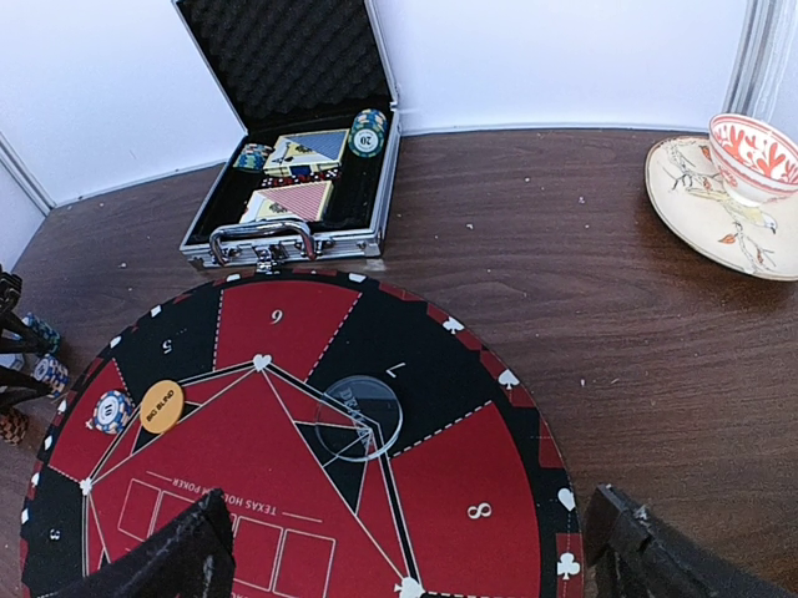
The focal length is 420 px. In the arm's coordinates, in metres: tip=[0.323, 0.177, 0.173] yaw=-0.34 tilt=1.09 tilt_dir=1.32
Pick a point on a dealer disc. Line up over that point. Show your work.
Dealer disc: pixel (358, 417)
Spot straight below the gripper: (460, 553)
Gap right in the image ≈ -0.063 m
Gap up in the image ≈ 0.093 m
Image right, in the arm's axes = (cos(yaw), sin(yaw)) = (cos(-0.34), sin(-0.34)) = (0.943, -0.333)
Image up, in the arm's axes = (-sin(yaw), cos(yaw)) = (0.333, 0.943)
Move = gap right · image right + gap up · image up = -0.063 · (0.943, -0.333) + 0.093 · (0.333, 0.943) = (-0.028, 0.109) m
Goal = tip + move = (0.323, 0.177) + (-0.028, 0.109) = (0.295, 0.286) m
Length of the move = √((-0.028)² + 0.109²) = 0.113 m
Lined up before moving (within 0.02 m)? 0.113 ≥ 0.02, so no
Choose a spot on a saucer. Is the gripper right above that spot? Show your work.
Saucer: pixel (695, 203)
Spot straight below the gripper: (460, 553)
Gap right in the image ≈ 0.254 m
Gap up in the image ≈ 0.259 m
Image right, in the arm's axes = (cos(yaw), sin(yaw)) = (cos(-0.34), sin(-0.34)) = (0.943, -0.333)
Image up, in the arm's axes = (-sin(yaw), cos(yaw)) = (0.333, 0.943)
Move = gap right · image right + gap up · image up = 0.254 · (0.943, -0.333) + 0.259 · (0.333, 0.943) = (0.326, 0.160) m
Goal = tip + move = (0.323, 0.177) + (0.326, 0.160) = (0.649, 0.337) m
Length of the move = √(0.326² + 0.160²) = 0.363 m
Lined up (within 0.02 m)? 0.363 ≥ 0.02, so no
